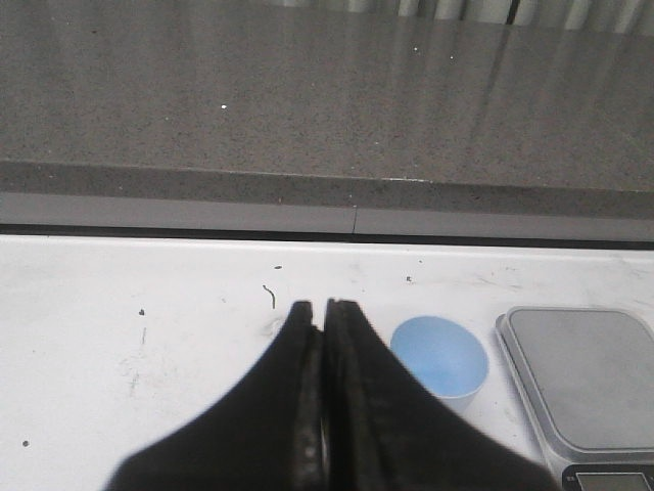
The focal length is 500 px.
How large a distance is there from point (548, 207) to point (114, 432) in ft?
1.612

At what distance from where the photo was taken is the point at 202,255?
1.835 feet

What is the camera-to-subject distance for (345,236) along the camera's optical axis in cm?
60.8

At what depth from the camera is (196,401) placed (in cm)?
41.9

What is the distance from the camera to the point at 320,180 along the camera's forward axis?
1.764ft

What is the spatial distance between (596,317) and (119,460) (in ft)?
1.429

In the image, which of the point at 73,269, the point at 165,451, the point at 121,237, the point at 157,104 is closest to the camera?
the point at 165,451

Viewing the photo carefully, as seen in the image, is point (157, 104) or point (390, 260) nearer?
point (390, 260)

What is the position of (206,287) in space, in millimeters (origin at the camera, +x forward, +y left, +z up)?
(521, 125, -68)

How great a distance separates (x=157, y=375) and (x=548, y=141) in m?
0.534

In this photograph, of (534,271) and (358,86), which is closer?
(534,271)

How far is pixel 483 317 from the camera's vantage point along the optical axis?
0.525 metres

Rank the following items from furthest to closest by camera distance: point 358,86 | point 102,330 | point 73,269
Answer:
1. point 358,86
2. point 73,269
3. point 102,330

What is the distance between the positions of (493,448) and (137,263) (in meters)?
0.526

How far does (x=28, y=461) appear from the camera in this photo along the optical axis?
0.367 m

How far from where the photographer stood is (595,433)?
0.391m

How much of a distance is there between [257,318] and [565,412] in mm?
281

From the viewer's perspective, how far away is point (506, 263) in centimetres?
59.7

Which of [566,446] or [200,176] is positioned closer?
[566,446]

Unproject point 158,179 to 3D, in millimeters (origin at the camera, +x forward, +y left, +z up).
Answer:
(527, 177, 45)

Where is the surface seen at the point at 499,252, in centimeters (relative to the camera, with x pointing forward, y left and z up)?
(61.1, -20.8, -3.6)

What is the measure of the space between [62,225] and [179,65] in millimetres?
296

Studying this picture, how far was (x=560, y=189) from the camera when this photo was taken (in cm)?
56.2
